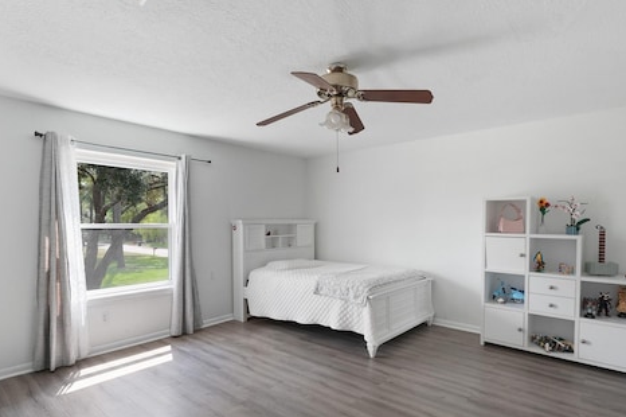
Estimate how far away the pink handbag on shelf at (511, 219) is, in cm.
377.7
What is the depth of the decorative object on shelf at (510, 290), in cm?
391.3
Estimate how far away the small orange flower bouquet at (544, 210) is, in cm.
357.0
